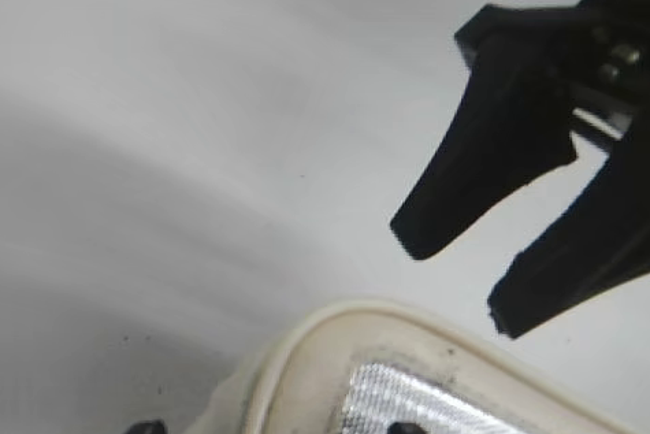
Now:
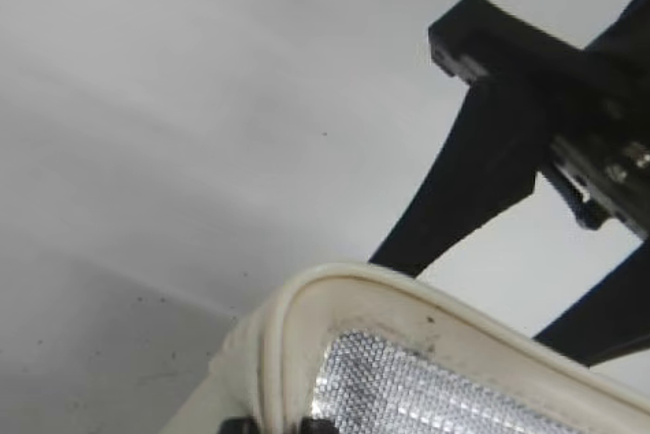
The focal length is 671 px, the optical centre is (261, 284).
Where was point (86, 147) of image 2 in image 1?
[72, 194]
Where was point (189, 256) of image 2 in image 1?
[171, 295]
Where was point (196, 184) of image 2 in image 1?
[177, 226]
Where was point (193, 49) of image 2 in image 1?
[173, 99]
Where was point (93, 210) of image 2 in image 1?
[79, 254]
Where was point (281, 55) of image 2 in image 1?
[257, 102]
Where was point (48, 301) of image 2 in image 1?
[36, 343]
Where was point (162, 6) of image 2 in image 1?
[143, 59]
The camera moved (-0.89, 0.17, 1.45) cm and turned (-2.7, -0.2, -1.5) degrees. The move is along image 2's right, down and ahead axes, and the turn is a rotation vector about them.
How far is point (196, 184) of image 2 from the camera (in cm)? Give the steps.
In image 1: (177, 226)
Lens distortion: small
Without the rotation = (177, 226) rotated by (2.7, 0.2, 1.5) degrees = (181, 192)
Disparity in x = 181 - 196 = -15 px
Pixels from centre = 181 - 261 = -80 px
Depth = (focal length * move right - pixels from centre * move ahead) / disparity = (671 * (-0.89) - (-80) * 1.45) / (-15) = (-597.19 - (-116)) / (-15) = -481.19 / (-15) = 32.1 cm
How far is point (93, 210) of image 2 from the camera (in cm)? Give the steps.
In image 1: (79, 254)
Lens distortion: small
Without the rotation = (79, 254) rotated by (2.7, 0.2, 1.5) degrees = (82, 218)
Disparity in x = 82 - 93 = -11 px
Pixels from centre = 82 - 261 = -179 px
Depth = (focal length * move right - pixels from centre * move ahead) / disparity = (671 * (-0.89) - (-179) * 1.45) / (-11) = (-597.19 - (-259.55)) / (-11) = -337.64 / (-11) = 30.7 cm
